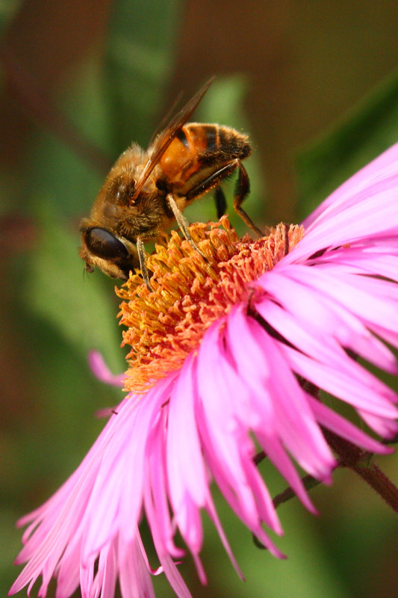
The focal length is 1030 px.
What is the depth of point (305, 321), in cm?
5.0
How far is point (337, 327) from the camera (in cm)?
4.8
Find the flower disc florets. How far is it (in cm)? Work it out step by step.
Position in the image: (193, 293)
Edges: (125, 380), (284, 224)
Span in the image = √((284 − 125)² + (380 − 224)²) = 223 px
True span ≈ 1.4 cm
Depth = focal length × true span ÷ span in the image = 1030 × 1.4 ÷ 223 = 6.5 cm
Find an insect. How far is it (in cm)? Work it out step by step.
Position in the image: (161, 190)
Edges: (84, 259), (230, 128)
Span in the image = √((230 − 84)² + (259 − 128)²) = 196 px
True span ≈ 1.3 cm
Depth = focal length × true span ÷ span in the image = 1030 × 1.3 ÷ 196 = 6.8 cm
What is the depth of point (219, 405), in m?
0.049
